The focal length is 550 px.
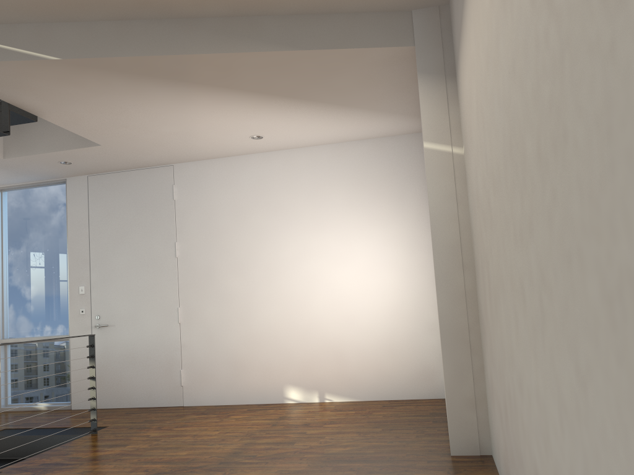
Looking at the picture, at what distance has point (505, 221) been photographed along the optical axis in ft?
5.12

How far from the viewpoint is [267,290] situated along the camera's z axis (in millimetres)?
4788

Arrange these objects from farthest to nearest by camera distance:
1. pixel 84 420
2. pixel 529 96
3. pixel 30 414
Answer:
pixel 30 414 → pixel 84 420 → pixel 529 96

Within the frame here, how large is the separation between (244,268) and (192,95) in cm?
177

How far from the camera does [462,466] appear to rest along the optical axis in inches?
103

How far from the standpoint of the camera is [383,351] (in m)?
4.53

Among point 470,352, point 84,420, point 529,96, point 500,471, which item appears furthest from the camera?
point 84,420

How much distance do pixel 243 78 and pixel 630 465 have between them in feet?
10.0

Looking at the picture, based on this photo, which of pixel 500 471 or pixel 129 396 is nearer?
pixel 500 471

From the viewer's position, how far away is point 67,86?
326cm

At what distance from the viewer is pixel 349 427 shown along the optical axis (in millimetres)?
3615

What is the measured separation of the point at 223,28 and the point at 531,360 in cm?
245

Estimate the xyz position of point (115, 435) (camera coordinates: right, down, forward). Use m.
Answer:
(-1.41, 1.29, 3.85)

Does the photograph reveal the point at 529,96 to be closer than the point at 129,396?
Yes

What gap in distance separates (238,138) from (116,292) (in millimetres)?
1890

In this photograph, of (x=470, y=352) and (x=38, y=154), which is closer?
(x=470, y=352)

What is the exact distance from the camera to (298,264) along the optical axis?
15.6ft

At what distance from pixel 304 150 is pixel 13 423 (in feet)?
11.0

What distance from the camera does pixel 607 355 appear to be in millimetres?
719

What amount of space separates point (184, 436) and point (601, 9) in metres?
3.58

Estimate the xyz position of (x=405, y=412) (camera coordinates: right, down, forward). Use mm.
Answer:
(639, 1159, 3948)

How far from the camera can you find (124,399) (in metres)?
4.98

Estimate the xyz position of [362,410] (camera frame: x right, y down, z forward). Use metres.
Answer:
(0.34, 1.20, 4.12)
